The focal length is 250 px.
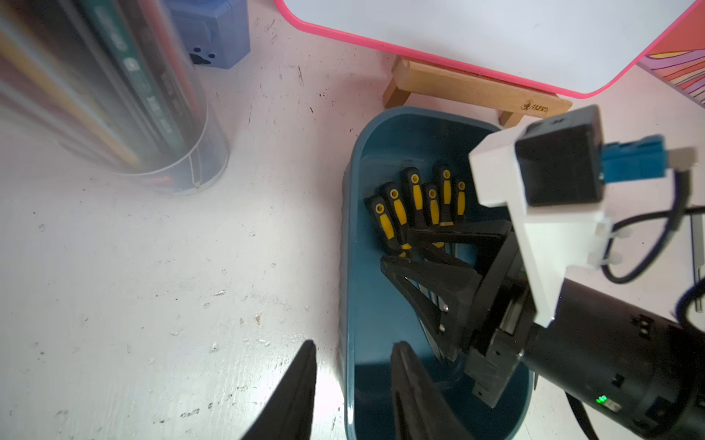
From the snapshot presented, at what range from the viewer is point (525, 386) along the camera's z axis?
0.20 m

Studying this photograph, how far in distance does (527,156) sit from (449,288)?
0.08m

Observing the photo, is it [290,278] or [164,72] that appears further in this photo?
[290,278]

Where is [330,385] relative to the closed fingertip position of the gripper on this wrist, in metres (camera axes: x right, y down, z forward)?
(-0.020, 0.087, 0.119)

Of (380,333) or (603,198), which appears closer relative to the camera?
(603,198)

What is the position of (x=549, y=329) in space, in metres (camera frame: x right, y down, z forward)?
(0.107, 0.058, 0.134)

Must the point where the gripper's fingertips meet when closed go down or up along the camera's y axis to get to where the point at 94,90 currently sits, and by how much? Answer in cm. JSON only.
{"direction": "up", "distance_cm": 8.3}

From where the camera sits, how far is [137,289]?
0.565 ft

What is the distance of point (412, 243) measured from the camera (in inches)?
8.84

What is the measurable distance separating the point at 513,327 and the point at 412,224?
0.11m

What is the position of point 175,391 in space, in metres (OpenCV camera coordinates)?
(-0.128, 0.118, 0.177)

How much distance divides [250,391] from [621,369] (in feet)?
0.76

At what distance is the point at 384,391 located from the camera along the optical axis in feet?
0.73

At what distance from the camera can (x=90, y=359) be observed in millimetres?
162

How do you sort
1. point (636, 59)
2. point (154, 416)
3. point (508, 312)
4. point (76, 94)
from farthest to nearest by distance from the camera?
1. point (636, 59)
2. point (154, 416)
3. point (508, 312)
4. point (76, 94)

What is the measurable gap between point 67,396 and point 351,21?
29.9cm

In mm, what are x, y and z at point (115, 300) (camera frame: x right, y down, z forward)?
(-163, 54, 168)

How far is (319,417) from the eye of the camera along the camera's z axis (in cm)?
20.9

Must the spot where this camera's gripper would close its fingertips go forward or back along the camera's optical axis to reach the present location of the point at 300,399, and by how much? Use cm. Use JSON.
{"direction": "back", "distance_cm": 2.5}

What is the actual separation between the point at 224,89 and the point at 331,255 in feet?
0.51

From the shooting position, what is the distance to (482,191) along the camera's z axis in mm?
125

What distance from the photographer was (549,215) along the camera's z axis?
109 millimetres

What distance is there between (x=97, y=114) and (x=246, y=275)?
141 millimetres

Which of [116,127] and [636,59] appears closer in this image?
[116,127]

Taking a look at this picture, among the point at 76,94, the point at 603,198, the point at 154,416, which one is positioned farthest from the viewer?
the point at 154,416

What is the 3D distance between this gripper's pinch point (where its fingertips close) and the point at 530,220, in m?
0.10

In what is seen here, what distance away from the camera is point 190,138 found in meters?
0.12
